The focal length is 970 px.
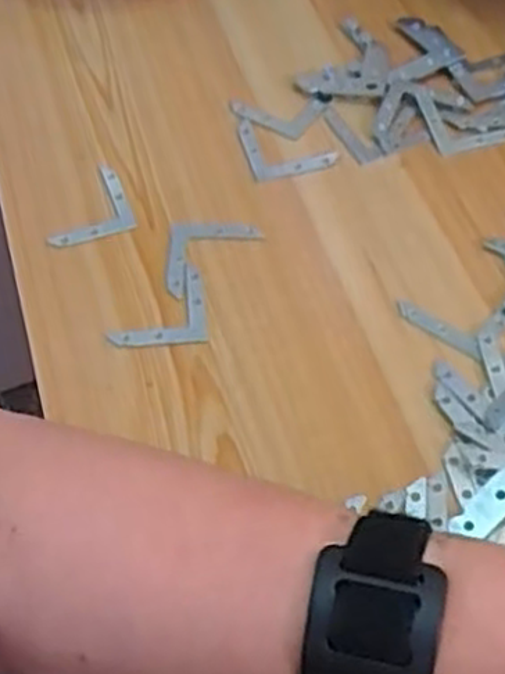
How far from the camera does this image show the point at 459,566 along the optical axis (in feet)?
0.904

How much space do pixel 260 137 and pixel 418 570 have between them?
10.67 inches

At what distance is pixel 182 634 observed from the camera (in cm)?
28.0

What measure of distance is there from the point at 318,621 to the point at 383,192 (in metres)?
0.247

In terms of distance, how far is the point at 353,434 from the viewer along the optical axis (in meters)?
0.383

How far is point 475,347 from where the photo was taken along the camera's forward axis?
0.408m

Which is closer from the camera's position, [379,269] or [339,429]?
[339,429]

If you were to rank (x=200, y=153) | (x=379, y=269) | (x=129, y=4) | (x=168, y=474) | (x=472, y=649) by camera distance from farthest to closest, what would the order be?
(x=129, y=4)
(x=200, y=153)
(x=379, y=269)
(x=168, y=474)
(x=472, y=649)

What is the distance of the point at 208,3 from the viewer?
551 mm

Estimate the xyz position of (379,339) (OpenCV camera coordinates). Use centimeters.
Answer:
(5.3, 0.1, 41.5)

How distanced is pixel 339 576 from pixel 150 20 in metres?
0.369

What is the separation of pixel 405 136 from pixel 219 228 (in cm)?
11.3

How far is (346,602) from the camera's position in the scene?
0.886 feet

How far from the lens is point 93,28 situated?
1.758 ft

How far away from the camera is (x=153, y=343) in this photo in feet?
1.340

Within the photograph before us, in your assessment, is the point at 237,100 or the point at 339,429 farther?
the point at 237,100

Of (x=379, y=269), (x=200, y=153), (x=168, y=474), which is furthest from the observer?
(x=200, y=153)

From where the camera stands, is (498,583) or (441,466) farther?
(441,466)

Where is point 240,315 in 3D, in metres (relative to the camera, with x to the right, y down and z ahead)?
(-0.006, -0.010, 0.424)

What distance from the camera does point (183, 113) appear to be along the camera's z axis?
1.633 feet

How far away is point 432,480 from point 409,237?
0.124 meters

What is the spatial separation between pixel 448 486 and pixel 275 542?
0.108m

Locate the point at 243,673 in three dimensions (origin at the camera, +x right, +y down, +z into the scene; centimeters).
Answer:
(-0.3, 9.7, 28.1)
